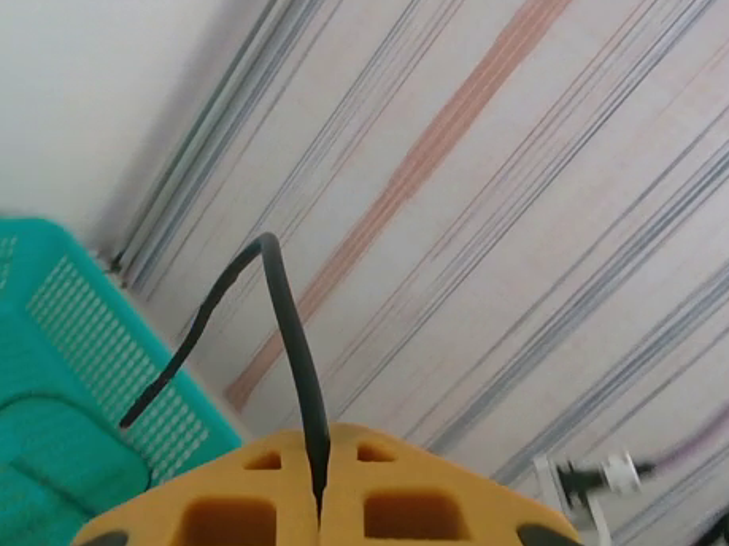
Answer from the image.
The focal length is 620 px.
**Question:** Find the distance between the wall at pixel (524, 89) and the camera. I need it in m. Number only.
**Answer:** 0.638

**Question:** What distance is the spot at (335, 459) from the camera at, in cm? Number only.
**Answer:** 8.0

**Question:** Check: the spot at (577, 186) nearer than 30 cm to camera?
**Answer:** no

